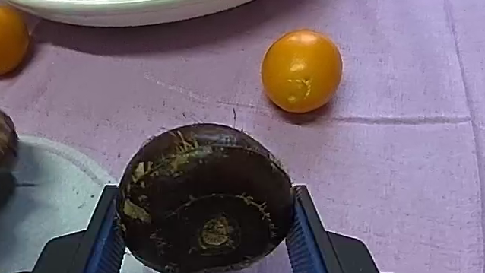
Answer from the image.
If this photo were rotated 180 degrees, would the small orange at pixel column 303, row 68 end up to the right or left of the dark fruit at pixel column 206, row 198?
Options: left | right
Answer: left
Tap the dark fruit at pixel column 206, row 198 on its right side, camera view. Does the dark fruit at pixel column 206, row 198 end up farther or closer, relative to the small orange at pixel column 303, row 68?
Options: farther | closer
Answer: farther
